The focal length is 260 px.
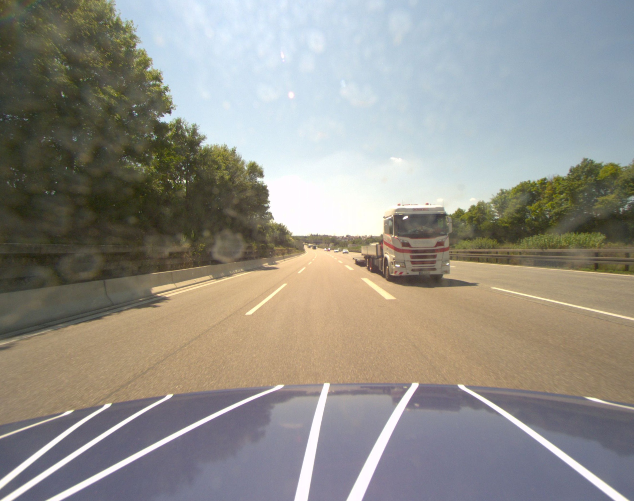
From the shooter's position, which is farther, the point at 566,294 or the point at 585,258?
the point at 585,258

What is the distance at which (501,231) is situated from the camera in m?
57.5

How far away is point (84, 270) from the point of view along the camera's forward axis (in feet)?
29.7

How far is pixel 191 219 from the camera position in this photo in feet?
62.3

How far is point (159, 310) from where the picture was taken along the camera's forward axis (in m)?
8.05

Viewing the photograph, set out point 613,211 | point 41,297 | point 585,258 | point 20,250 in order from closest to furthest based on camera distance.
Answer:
point 41,297
point 20,250
point 585,258
point 613,211

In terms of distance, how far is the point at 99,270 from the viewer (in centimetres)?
959

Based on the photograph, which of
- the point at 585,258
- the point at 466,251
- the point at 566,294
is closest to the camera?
the point at 566,294

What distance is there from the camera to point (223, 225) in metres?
25.7

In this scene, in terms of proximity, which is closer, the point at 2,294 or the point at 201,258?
the point at 2,294

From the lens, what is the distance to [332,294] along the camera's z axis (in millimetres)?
9678

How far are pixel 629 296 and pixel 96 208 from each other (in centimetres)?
1926

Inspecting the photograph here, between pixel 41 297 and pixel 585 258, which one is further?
pixel 585 258

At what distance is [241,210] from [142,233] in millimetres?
14271

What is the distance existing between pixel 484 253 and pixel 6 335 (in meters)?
30.1

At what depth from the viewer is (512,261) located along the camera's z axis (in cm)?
1998

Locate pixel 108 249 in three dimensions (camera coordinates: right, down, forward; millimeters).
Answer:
(-7815, -38, 10158)

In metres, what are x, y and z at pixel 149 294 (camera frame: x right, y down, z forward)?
(-6.36, 1.68, 10.22)

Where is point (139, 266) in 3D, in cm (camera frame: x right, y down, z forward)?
(-762, 67, 1157)

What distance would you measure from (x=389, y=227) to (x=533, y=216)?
155 feet

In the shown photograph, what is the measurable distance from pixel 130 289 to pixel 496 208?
231 feet

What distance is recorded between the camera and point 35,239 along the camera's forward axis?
851cm

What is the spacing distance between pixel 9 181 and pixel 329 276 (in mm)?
13656
